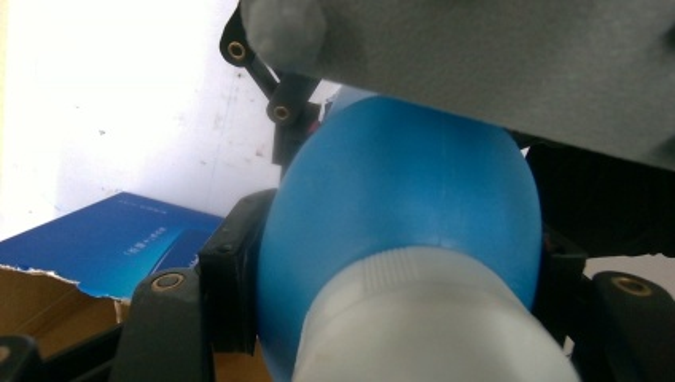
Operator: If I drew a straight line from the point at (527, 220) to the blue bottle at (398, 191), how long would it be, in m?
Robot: Approximately 0.03 m.
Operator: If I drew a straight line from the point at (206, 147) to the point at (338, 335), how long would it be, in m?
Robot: Approximately 0.33 m.
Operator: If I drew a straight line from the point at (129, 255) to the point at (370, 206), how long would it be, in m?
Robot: Approximately 0.25 m.
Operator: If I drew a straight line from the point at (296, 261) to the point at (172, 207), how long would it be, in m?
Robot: Approximately 0.32 m.
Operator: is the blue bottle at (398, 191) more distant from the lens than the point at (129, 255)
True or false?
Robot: False.
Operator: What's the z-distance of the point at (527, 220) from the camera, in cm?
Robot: Approximately 7 cm.
